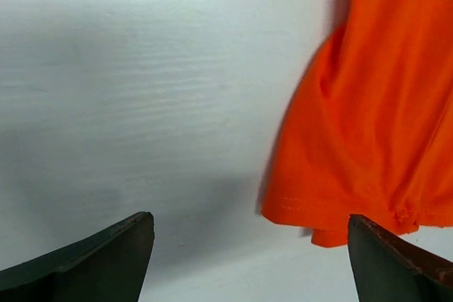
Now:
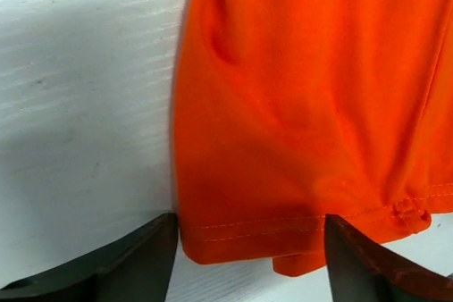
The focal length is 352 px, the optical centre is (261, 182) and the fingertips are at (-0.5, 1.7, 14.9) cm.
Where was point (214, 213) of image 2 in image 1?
[290, 191]
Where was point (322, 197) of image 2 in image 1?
[355, 195]
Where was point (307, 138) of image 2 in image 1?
[356, 153]
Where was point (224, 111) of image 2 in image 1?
[315, 126]
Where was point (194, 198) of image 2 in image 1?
[280, 179]
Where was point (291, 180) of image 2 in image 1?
[341, 179]
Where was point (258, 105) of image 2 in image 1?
[334, 126]
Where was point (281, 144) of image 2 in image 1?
[341, 153]
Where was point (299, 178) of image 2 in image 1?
[345, 178]
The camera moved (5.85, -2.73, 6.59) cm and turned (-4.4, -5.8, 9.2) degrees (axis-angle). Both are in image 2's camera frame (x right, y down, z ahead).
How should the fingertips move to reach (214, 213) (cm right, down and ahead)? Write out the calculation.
Match in image 1: (290, 191)
Lens distortion: small
With the camera's turn undone = (290, 191) rotated by (4.4, 5.8, -9.2) degrees = (325, 156)
Disparity in x = 325 - 214 = 111 px
Pixels from centre = 325 - 261 = 64 px
Depth = (focal length · move right - pixels from centre · move ahead) / disparity = (352 · 5.85 - 64 · 6.59) / 111 = (2059.2 - 421.76) / 111 = 1637.44 / 111 = 14.8 cm
Right of the camera = (x - centre x) · depth / focal length = (214 - 261) · 14.8 / 352 = -2.0 cm
Down from the camera = (y - centre y) · depth / focal length = (213 - 182) · 14.8 / 352 = 1.3 cm
From the fingertips = (right, down, depth) - fingertips = (-2.0, 1.3, 14.8) - (-0.5, 1.7, 14.9) = (-1.5, -0.4, -0.1) cm
Between the fingers? yes
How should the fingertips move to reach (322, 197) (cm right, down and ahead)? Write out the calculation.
Match in image 1: (355, 195)
Lens distortion: small
With the camera's turn undone = (355, 195) rotated by (4.4, 5.8, -9.2) degrees = (393, 149)
Disparity in x = 393 - 322 = 71 px
Pixels from centre = 393 - 261 = 132 px
Depth = (focal length · move right - pixels from centre · move ahead) / disparity = (352 · 5.85 - 132 · 6.59) / 71 = (2059.2 - 869.88) / 71 = 1189.32 / 71 = 16.8 cm
Right of the camera = (x - centre x) · depth / focal length = (322 - 261) · 16.8 / 352 = 2.9 cm
Down from the camera = (y - centre y) · depth / focal length = (197 - 182) · 16.8 / 352 = 0.7 cm
From the fingertips = (right, down, depth) - fingertips = (2.9, 0.7, 16.8) - (-0.5, 1.7, 14.9) = (3.4, -1.0, 1.9) cm
Between the fingers? no
